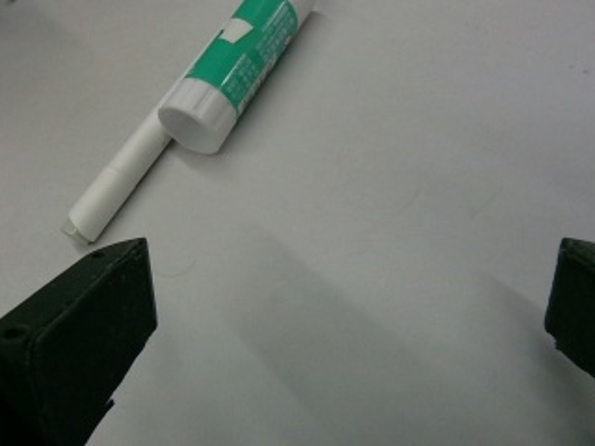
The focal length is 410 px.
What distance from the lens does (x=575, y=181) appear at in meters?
0.12

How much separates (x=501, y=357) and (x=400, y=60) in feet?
0.40

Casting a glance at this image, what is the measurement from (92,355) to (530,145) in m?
0.14

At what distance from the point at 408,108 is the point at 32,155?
6.45 inches

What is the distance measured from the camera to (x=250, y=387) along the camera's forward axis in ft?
0.36

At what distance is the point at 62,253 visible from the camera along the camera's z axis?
0.491ft

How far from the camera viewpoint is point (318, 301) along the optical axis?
119 millimetres

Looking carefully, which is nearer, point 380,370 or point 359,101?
point 380,370

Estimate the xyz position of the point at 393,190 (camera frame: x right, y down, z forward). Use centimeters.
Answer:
(3.2, -1.1, 13.4)

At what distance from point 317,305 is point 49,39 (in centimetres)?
22.9

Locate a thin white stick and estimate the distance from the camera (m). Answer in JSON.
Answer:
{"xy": [118, 186], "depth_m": 0.151}

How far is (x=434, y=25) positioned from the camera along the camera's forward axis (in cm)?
17.3

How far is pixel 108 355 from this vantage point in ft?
0.24

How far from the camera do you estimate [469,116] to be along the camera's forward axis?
0.14m

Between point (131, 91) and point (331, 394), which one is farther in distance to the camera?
point (131, 91)

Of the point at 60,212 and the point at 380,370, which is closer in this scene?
the point at 380,370

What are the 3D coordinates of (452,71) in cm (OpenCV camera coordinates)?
(6.1, -6.0, 15.7)

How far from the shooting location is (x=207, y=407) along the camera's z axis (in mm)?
110
